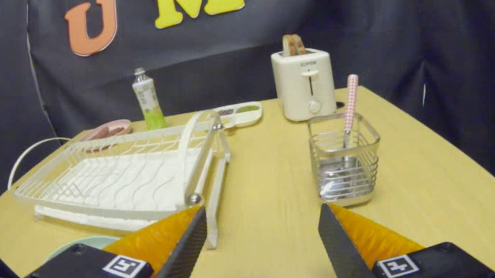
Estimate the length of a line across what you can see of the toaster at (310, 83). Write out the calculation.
True size ≈ 12.6 cm
Edge pixels: (276, 88), (332, 80)
Apparent size = √((332 − 276)² + (88 − 80)²) = 57 px
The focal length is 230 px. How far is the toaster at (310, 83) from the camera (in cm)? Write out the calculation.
Distance = focal length × true size ÷ apparent size = 230 × 12.6 ÷ 57 = 50.8 cm
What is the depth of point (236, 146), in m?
0.466
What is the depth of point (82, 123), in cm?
82.6
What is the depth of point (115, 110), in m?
0.829
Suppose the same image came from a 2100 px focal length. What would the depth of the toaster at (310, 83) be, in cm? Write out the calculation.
Distance = focal length × true size ÷ apparent size = 2100 × 12.6 ÷ 57 = 464.2 cm
